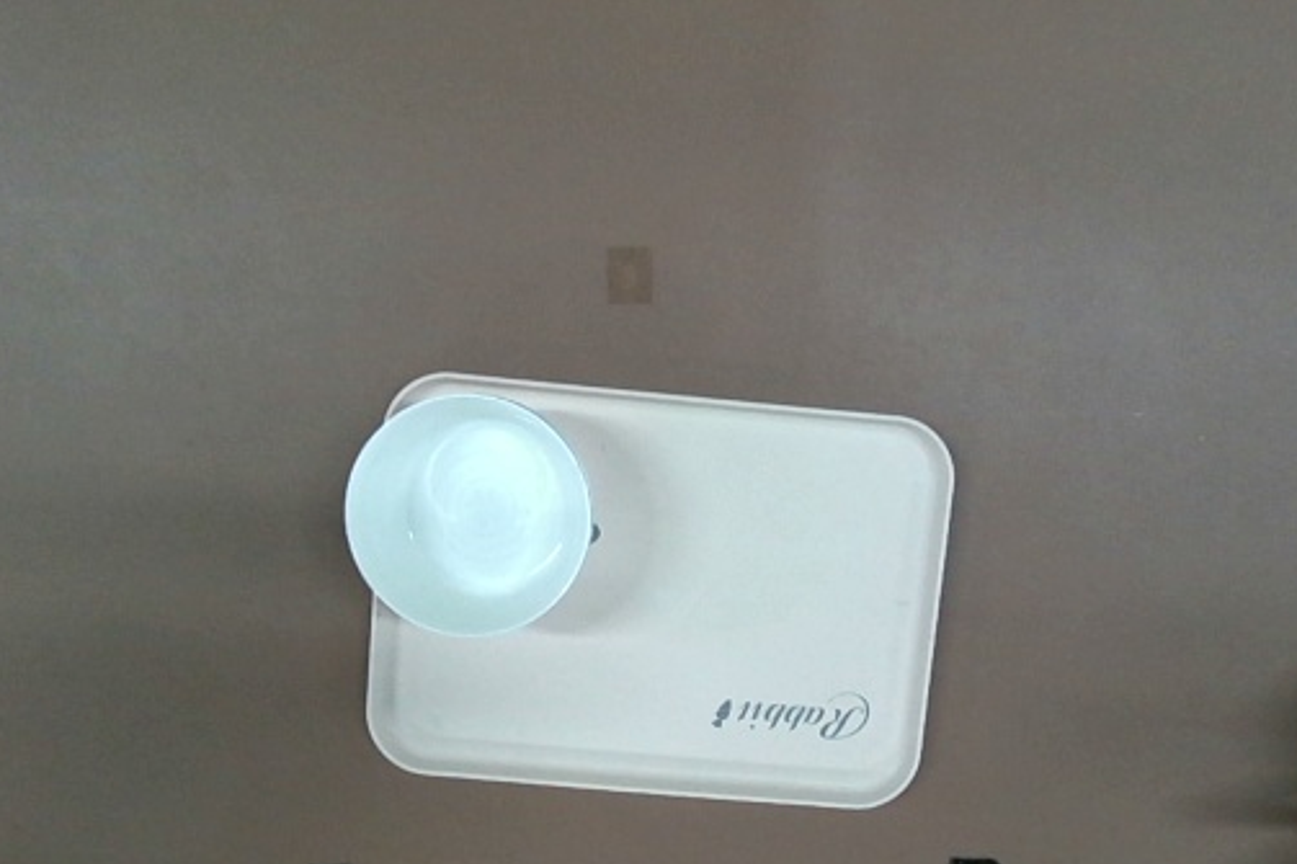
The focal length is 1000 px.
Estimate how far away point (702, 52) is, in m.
0.53
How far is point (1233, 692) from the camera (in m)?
0.57
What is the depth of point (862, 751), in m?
0.57
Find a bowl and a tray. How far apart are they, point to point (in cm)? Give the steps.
Bowl: at (470, 517), depth ≈ 52.6 cm
Tray: at (764, 648), depth ≈ 55.9 cm
Gap in the image plane ≈ 17.2 cm
Depth gap = 55.9 − 52.6 = 3.3 cm
Straight-line distance = √(gap in the image plane² + depth gap²) = √(17.2² + 3.3²) = 17.5 cm
